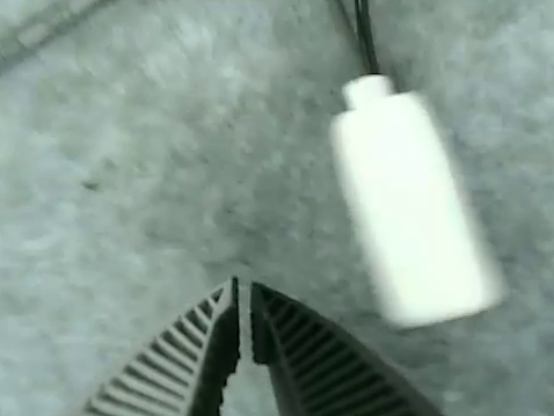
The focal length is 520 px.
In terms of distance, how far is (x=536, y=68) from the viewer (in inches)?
5.32

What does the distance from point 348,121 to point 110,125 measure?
0.063 m

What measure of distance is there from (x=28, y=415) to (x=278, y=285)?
75 mm

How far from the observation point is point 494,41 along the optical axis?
13.6cm

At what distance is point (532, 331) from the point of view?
13.5cm

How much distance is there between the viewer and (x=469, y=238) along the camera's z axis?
0.381 feet

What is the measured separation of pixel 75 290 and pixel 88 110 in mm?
48

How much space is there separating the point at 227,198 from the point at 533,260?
0.082 meters

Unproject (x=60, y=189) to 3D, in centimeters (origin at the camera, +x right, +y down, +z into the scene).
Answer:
(-5.7, -0.5, 14.1)

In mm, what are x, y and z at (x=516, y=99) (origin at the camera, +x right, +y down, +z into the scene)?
(63, -28, 135)

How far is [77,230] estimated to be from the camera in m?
0.141

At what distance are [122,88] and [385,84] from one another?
0.225ft

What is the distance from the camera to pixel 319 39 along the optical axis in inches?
5.42

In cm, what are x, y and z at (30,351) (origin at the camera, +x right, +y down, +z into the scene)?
(-6.5, 3.8, 14.1)

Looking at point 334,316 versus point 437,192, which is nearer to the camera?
point 437,192

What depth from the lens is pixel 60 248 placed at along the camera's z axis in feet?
0.463

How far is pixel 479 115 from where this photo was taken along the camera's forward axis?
136 mm

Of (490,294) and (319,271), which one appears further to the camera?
(319,271)

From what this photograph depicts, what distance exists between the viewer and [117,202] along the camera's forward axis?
14.0 centimetres

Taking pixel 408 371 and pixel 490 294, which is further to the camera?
pixel 408 371

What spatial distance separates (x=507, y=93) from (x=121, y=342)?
12.1 cm
